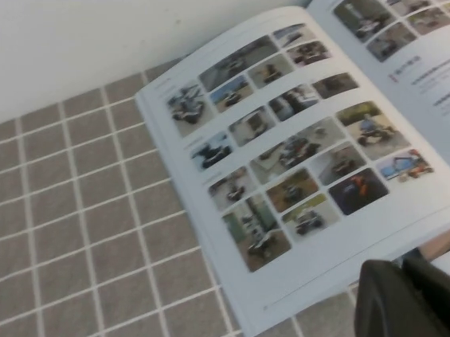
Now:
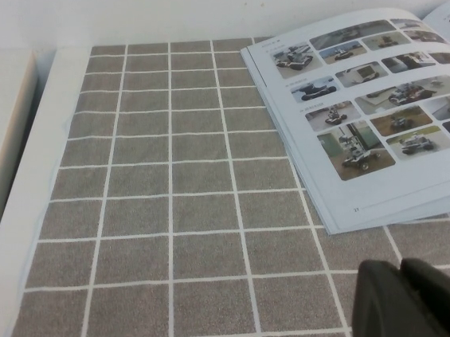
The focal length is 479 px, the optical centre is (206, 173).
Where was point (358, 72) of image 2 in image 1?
[249, 123]
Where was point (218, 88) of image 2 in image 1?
[122, 162]
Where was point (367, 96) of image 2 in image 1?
[260, 158]
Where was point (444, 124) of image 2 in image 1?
[329, 191]
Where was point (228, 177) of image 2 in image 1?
[151, 290]
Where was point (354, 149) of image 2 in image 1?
[256, 231]
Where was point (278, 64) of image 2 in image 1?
[174, 116]
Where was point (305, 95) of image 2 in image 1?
[204, 160]
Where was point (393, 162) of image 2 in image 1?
[290, 246]
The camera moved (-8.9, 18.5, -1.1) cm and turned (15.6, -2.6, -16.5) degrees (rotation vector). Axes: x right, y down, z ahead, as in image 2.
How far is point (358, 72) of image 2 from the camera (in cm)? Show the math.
Same point in image 1: (249, 123)
Lens distortion: small
Corrected for the turn = (249, 123) rotated by (-15.6, 2.6, 16.5) degrees = (265, 271)
Parallax in y = 271 - 72 = 199 px
Pixels from centre = 271 - 173 = 98 px
Depth = (focal length * move down - pixels from centre * move ahead) / parallax = (479 * 18.5 - 98 * (-1.1)) / 199 = (8861.5 - (-107.8)) / 199 = 8969.3 / 199 = 45.1 cm
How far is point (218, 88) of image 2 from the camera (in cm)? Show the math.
Same point in image 1: (122, 162)
Lens distortion: small
Corrected for the turn = (122, 162) rotated by (-15.6, 2.6, 16.5) degrees = (130, 272)
Parallax in y = 272 - 88 = 184 px
Pixels from centre = 272 - 173 = 99 px
Depth = (focal length * move down - pixels from centre * move ahead) / parallax = (479 * 18.5 - 99 * (-1.1)) / 184 = (8861.5 - (-108.9)) / 184 = 8970.4 / 184 = 48.8 cm
